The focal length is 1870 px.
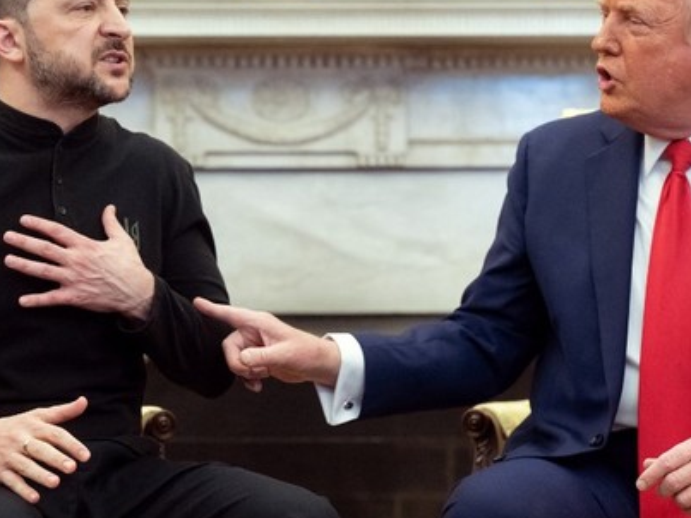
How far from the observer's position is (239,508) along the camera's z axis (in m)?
2.73

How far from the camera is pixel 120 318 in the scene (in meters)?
2.86

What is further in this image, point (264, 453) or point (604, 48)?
point (264, 453)

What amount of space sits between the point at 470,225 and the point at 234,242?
2.01ft

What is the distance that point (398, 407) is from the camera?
9.38 feet

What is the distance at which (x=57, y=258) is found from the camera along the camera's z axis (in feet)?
9.11

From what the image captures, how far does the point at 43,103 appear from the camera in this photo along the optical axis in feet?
9.68

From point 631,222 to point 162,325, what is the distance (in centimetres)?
74

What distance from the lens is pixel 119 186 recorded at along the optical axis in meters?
2.96

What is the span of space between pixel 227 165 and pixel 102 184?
6.09 feet

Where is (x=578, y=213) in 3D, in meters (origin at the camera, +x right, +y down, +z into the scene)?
(0.37, -0.07, 2.93)

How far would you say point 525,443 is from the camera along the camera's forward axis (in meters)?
2.93

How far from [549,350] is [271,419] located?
1811 millimetres

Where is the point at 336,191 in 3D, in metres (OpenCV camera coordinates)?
(-0.02, -0.17, 4.83)

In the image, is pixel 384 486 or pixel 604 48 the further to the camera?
pixel 384 486

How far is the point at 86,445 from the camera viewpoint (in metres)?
2.80

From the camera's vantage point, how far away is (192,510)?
273 cm

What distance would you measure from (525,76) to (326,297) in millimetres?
769

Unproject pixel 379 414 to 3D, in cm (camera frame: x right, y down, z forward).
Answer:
(5, 24, 289)

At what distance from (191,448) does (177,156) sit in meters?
1.66

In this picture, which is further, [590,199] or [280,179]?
[280,179]
